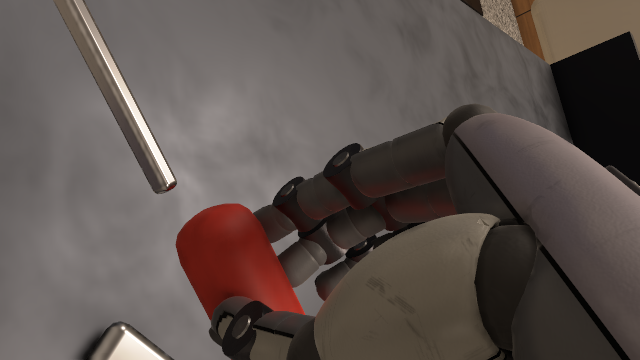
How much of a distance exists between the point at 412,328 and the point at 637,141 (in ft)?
2.525

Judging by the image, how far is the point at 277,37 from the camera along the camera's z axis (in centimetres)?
33.8

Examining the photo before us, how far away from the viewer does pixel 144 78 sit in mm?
253

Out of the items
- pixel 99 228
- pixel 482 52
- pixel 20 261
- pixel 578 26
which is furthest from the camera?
pixel 578 26

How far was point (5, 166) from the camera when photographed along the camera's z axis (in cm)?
19.6

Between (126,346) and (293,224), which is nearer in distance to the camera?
(293,224)

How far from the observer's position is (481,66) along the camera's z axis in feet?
1.949

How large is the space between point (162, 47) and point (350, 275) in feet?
0.682

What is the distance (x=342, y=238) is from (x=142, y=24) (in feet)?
0.532

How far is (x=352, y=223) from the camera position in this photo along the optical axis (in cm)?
16.3

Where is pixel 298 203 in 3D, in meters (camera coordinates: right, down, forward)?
(-0.006, 0.007, 0.157)

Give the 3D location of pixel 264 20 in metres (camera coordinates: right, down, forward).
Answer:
(-0.034, -0.097, 0.333)

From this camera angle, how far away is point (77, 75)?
22.8 centimetres

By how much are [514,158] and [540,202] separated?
0.014 meters

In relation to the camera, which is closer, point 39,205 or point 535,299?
point 535,299

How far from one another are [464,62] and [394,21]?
0.127 meters

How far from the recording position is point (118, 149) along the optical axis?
232 millimetres

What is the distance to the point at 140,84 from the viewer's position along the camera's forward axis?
9.86 inches

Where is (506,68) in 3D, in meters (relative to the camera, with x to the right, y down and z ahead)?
(0.224, -0.134, 0.657)

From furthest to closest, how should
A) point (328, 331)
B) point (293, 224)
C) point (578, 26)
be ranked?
point (578, 26), point (293, 224), point (328, 331)

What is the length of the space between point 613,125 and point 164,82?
26.91 inches

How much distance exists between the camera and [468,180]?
0.098 metres

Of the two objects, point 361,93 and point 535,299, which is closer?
point 535,299
